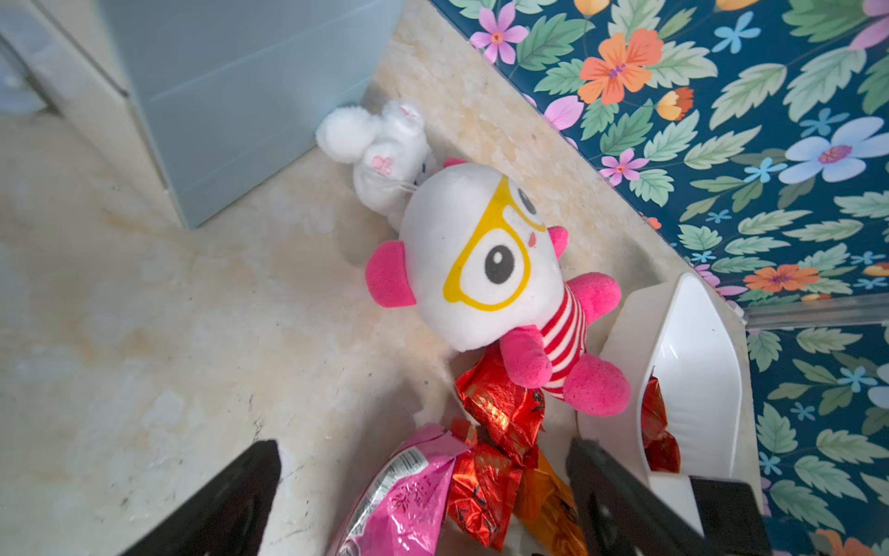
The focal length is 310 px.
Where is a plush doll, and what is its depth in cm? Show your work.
Position in the image: (381, 143)
Endpoints: (353, 179), (423, 127)
Size in pixels = √((423 − 353)² + (179 − 127)²) = 87 px
Physical size ≈ 5.8 cm
Distance from the camera = focal length × physical size ÷ size in pixels = 310 × 5.8 ÷ 87 = 20.7 cm
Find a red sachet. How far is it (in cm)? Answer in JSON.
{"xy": [504, 406], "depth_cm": 22.5}
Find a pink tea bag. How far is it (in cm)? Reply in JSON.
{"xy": [393, 522], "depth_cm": 17.0}
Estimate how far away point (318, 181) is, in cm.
21.8
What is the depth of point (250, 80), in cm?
11.2
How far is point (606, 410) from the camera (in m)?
0.214
